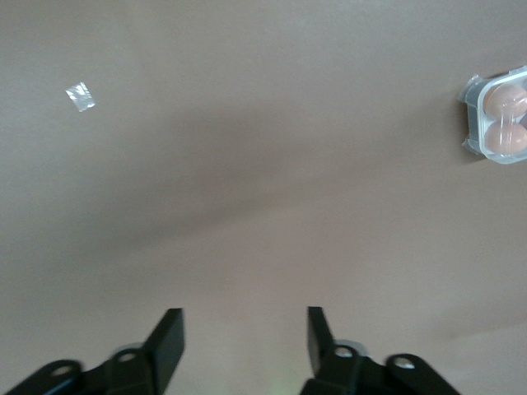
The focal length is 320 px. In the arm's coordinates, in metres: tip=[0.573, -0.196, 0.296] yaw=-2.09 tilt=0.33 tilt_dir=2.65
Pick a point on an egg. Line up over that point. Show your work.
Egg: at (506, 139)
Spot straight below the gripper: (255, 157)
Gap right in the picture ~ 0.306 m
Gap up in the picture ~ 0.031 m
Picture right, in the arm's axes = (cos(yaw), sin(yaw)) = (cos(-2.09), sin(-2.09)) = (-0.496, -0.868)
Picture up, in the arm's axes = (-sin(yaw), cos(yaw)) = (0.868, -0.496)
Move = gap right * picture right + gap up * picture up = 0.306 * (-0.496, -0.868) + 0.031 * (0.868, -0.496) = (-0.125, -0.281) m
Target = tip + move = (0.573, -0.196) + (-0.125, -0.281) = (0.448, -0.477) m
Distance to move = sqrt((-0.125)**2 + (-0.281)**2) = 0.308 m
Lined up already (within 0.02 m)? 0.308 >= 0.02, so no
